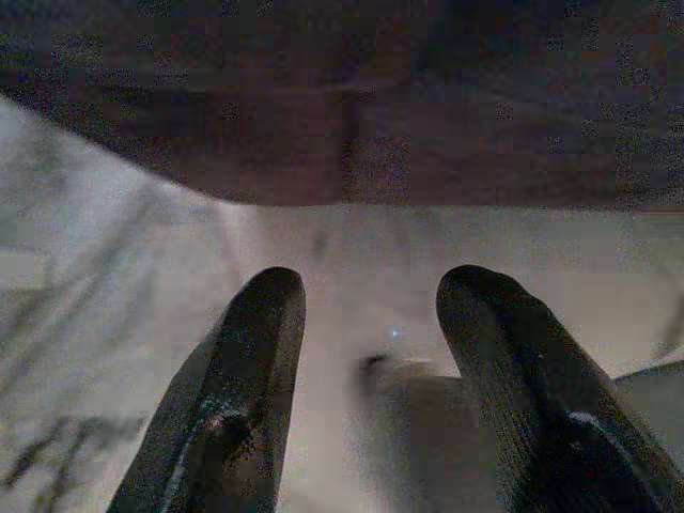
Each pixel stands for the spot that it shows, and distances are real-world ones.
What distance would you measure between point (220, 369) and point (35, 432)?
2.501 ft

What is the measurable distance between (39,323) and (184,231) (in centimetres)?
25.7

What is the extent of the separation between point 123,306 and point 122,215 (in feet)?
0.446

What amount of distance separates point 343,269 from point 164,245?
0.270m

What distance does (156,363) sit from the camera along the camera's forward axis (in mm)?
635

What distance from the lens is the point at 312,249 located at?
0.634 meters

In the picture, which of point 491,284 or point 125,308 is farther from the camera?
point 125,308

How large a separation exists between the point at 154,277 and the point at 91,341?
0.133m

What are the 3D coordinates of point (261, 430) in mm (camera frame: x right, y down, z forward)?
(-12, 24, 61)

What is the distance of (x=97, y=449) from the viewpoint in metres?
0.633

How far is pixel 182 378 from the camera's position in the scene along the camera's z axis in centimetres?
6.5

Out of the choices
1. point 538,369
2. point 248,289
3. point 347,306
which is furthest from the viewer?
point 347,306

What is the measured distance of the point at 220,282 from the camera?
63.8cm

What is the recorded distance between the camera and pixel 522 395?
0.209 feet

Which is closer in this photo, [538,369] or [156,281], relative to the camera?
[538,369]

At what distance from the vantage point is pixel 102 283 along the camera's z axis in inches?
25.29

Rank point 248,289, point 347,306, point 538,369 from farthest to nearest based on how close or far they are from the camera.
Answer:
point 347,306, point 248,289, point 538,369

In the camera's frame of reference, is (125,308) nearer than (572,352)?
No

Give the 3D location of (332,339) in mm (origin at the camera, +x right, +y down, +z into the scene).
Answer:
(-18, 120, 622)

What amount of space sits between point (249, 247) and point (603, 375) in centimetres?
60.4

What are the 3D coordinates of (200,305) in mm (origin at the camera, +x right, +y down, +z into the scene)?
(-213, 73, 637)

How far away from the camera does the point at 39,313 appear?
2.110ft

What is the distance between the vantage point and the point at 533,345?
0.217ft
